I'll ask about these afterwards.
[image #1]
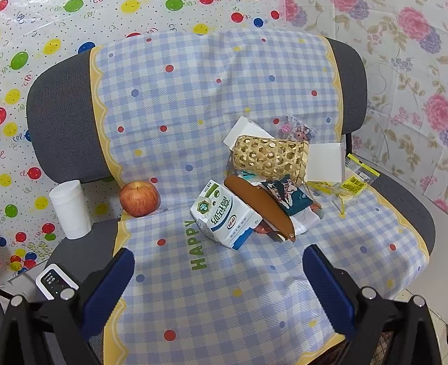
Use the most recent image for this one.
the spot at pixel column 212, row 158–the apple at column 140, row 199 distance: 17.1 centimeters
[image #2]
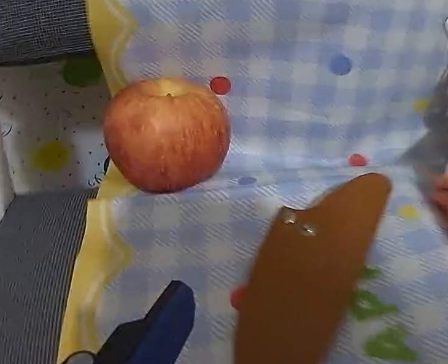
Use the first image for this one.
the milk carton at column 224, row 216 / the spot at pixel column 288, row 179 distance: 11.7 centimeters
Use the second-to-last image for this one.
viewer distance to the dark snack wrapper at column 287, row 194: 31.1 centimeters
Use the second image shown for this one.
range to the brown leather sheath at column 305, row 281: 17.3 centimeters
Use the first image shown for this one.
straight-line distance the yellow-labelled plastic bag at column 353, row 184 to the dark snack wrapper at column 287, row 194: 25.8 centimeters
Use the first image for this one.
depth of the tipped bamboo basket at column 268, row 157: 36.9 centimeters
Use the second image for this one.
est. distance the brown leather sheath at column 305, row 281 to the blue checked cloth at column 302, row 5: 16.1 centimeters
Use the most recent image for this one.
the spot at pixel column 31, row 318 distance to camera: 16.8 centimeters
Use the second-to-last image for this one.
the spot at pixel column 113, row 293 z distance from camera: 7.7 centimeters
